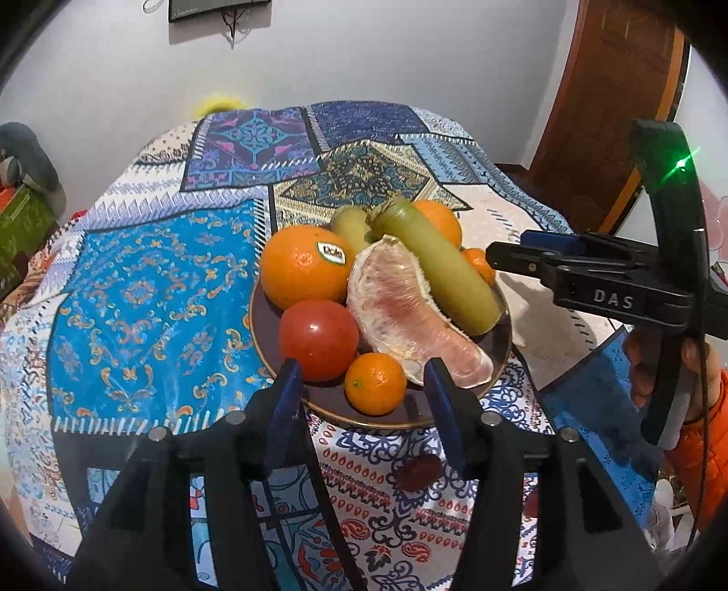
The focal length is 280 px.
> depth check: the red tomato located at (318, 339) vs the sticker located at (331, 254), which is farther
I'd go with the sticker.
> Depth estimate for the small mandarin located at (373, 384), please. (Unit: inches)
5.3 inches from the camera.
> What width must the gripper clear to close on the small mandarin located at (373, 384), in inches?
1.3 inches wide.
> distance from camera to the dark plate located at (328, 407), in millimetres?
143 millimetres or so.
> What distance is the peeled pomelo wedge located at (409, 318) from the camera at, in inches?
6.1 inches, roughly.
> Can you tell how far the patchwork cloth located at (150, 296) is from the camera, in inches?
7.3 inches or so.
